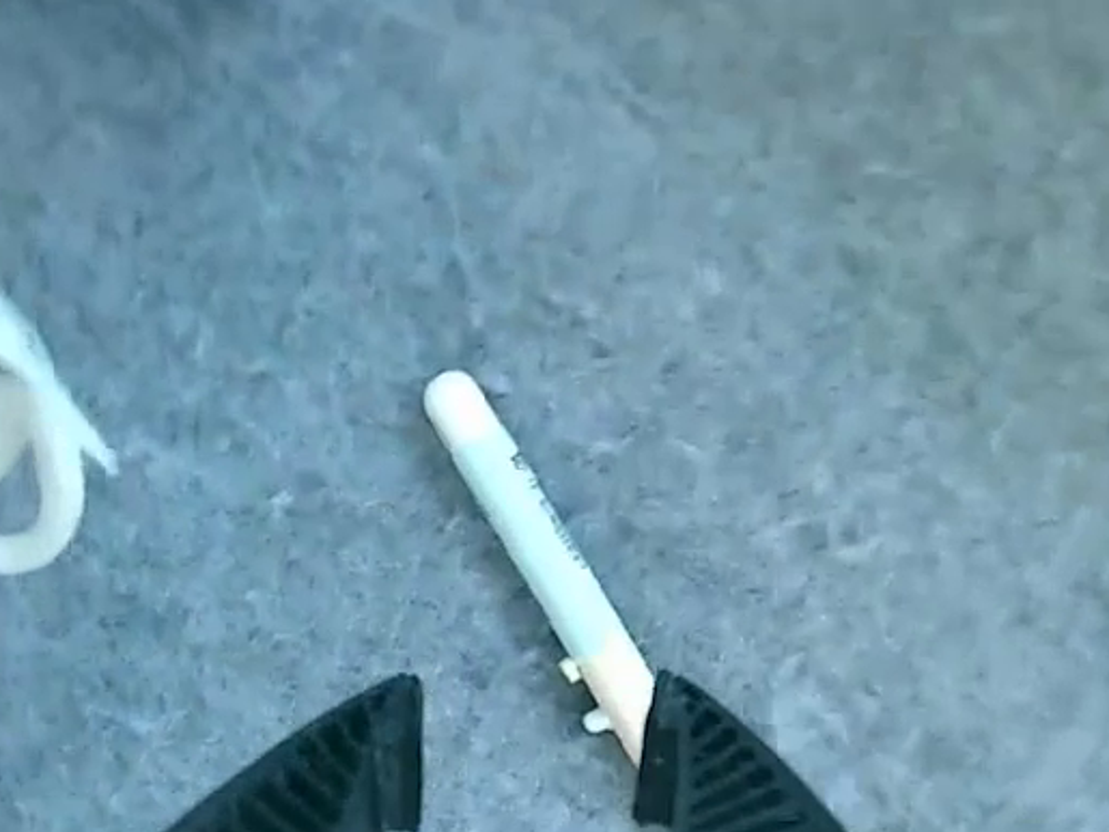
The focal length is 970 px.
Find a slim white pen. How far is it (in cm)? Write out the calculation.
Location: (537, 557)
Opposite edges: (523, 577), (576, 547)
Span in the image = sqrt((576 - 523)**2 + (577 - 547)**2) = 61 px
True span ~ 1.2 cm
Depth = focal length * true span / span in the image = 970 * 1.2 / 61 = 19.1 cm
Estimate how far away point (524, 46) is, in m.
0.202
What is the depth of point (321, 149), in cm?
20.0
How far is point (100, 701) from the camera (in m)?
0.196
